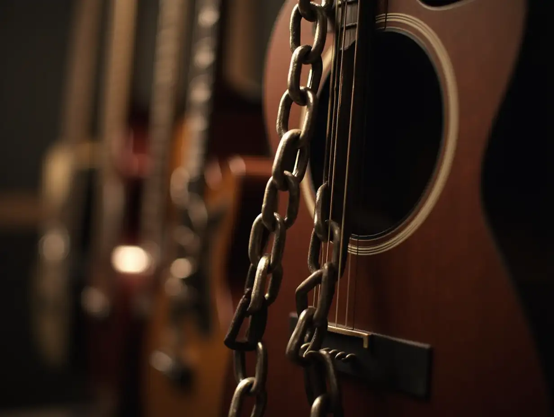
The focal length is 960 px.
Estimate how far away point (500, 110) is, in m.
0.418
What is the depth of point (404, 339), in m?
0.439
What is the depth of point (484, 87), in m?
0.421
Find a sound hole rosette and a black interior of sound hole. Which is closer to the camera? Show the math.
Sound hole rosette: pixel (446, 141), depth ≈ 43.6 cm
Black interior of sound hole: pixel (391, 135), depth ≈ 50.2 cm
Compare the depths: 43.6 < 50.2
Answer: sound hole rosette
